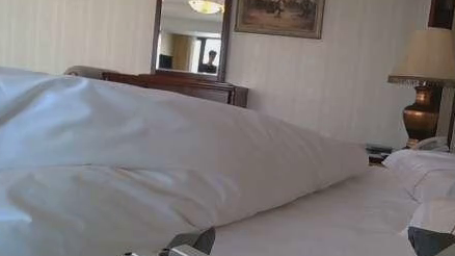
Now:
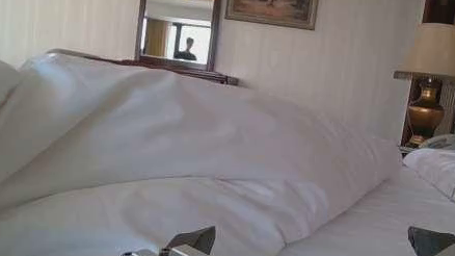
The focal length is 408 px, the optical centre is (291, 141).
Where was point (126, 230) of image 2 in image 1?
[7, 203]
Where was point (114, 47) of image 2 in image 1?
[132, 62]
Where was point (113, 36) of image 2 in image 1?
[131, 52]
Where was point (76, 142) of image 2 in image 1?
out of view
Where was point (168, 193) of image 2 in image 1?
[60, 176]
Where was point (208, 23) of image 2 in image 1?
[218, 36]
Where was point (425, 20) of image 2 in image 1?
[430, 25]
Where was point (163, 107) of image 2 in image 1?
[73, 107]
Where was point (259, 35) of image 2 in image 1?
[267, 46]
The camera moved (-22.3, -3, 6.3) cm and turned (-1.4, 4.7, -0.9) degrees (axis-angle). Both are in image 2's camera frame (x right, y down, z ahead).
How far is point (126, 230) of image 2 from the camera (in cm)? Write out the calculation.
Same point in image 1: (7, 203)
Lens distortion: small
Corrected for the turn = (7, 203) rotated by (1.4, -4.7, 0.9) degrees = (-46, 191)
Shift in x = -46 - 126 = -172 px
Pixels from centre = -46 - 291 = -337 px
Depth = (focal length × move right - pixels from centre × move ahead) / shift = (408 × (-22.3) - (-337) × 6.3) / (-172) = (-9098.4 - (-2123.1)) / (-172) = -6975.3 / (-172) = 40.6 cm
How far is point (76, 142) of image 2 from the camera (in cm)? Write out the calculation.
Same point in image 1: out of view, so can't triangulate
Depth by eye ≈ 48.4 cm
